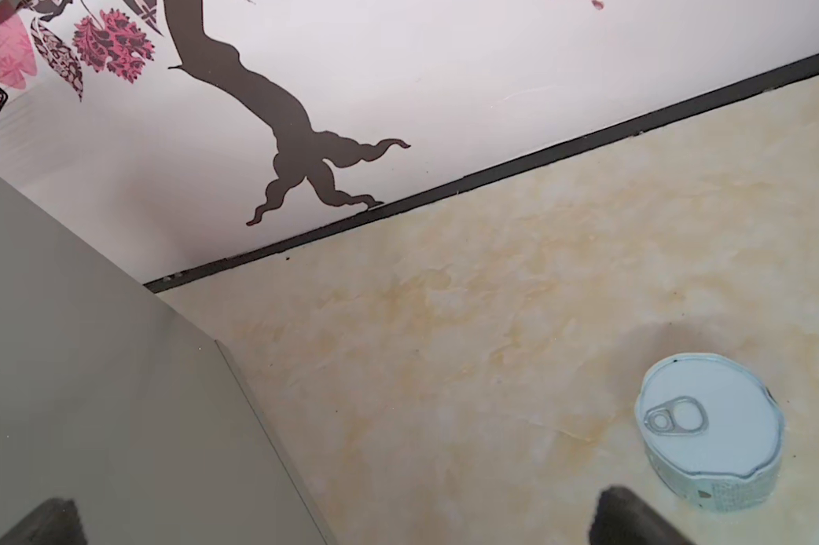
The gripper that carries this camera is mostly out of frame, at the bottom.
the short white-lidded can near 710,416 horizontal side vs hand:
Right.
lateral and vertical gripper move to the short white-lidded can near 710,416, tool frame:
228 mm right, 155 mm down.
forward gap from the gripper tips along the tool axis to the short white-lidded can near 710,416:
169 mm.
